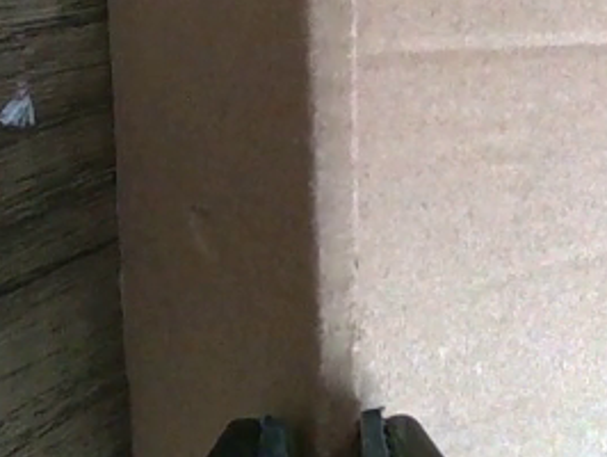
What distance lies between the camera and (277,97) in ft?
0.289

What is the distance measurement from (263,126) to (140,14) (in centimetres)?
3.2

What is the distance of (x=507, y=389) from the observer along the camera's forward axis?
0.110 m

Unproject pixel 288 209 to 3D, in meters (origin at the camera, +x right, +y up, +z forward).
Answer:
(-0.001, 0.002, 0.090)

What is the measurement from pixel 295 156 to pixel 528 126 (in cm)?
3.2

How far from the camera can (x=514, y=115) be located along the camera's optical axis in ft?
0.337

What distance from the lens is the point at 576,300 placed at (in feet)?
0.380

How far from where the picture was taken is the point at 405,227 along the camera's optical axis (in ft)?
0.311

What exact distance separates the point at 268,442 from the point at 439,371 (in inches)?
0.91

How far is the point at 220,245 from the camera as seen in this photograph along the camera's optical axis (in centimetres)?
10.3

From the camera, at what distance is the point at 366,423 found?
92 mm

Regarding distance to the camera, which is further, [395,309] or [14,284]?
[14,284]

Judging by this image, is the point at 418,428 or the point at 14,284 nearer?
the point at 418,428

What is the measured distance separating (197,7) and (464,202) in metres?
0.037

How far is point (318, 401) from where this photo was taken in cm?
9.1

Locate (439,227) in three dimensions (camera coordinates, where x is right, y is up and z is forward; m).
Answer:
(0.015, 0.000, 0.098)

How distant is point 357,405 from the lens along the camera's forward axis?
0.094 m

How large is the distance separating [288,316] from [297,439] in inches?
0.52

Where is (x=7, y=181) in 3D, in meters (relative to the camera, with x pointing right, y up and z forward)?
(-0.037, 0.006, 0.113)
